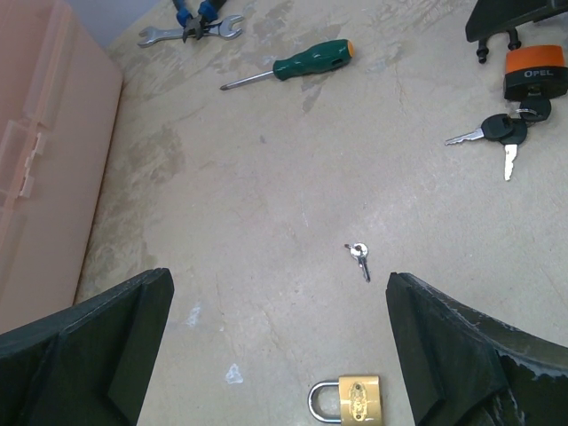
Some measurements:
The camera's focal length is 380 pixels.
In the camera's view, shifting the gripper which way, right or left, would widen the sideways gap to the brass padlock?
left
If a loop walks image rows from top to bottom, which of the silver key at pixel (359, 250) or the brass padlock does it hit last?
the brass padlock
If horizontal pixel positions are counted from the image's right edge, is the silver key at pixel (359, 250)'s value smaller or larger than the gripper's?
smaller
